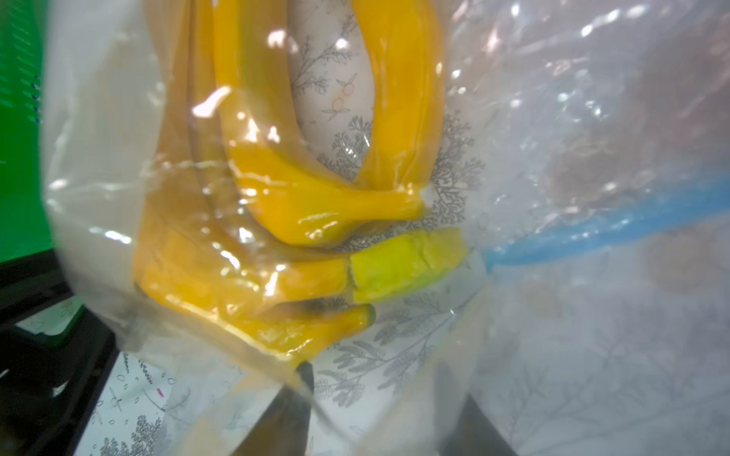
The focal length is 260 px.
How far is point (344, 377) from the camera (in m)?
0.134
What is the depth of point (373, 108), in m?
0.115
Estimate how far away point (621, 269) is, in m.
0.095
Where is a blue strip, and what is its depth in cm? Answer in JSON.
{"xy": [667, 211], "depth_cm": 9.1}
